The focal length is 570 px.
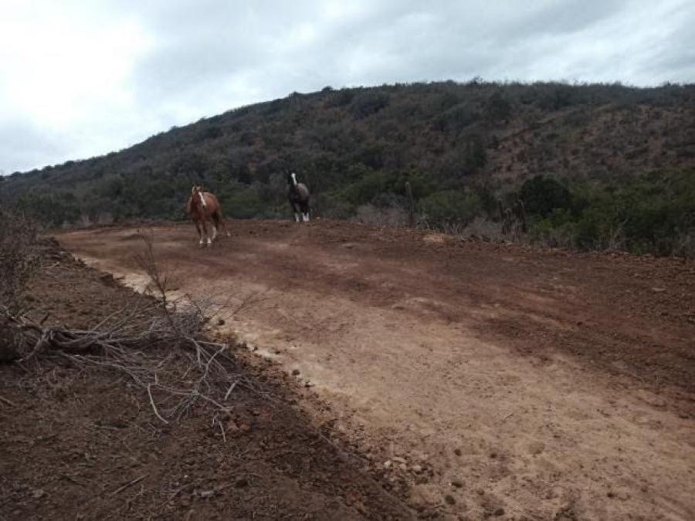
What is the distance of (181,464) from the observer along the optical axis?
3322 mm

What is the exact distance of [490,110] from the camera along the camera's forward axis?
35250 mm

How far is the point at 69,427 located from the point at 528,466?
2942 mm

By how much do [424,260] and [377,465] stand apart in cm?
516

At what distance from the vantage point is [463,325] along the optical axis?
6.13m

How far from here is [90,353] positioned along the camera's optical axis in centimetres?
455

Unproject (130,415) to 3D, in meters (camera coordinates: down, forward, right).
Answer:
(1.03, 3.77, -1.44)

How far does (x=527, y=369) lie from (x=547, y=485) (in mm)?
1552

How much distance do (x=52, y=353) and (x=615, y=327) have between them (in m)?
5.14

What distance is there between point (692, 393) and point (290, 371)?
3353mm

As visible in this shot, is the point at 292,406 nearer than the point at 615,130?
Yes

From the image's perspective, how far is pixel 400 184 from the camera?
76.1ft

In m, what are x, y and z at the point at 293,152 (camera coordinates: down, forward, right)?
(-6.63, 34.91, -3.29)

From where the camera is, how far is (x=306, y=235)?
11.4 metres

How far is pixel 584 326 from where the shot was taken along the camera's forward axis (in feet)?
19.2

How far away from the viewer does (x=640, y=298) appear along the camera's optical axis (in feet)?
21.1

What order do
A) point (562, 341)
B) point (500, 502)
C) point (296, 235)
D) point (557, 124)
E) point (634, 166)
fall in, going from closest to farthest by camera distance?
point (500, 502), point (562, 341), point (296, 235), point (634, 166), point (557, 124)

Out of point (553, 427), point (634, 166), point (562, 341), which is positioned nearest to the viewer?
point (553, 427)

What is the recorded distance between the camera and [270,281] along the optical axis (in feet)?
27.6

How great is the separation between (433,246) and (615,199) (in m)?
8.70

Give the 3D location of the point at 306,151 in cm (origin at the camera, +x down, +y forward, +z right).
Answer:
(-660, 3450, -246)

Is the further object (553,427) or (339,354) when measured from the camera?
(339,354)
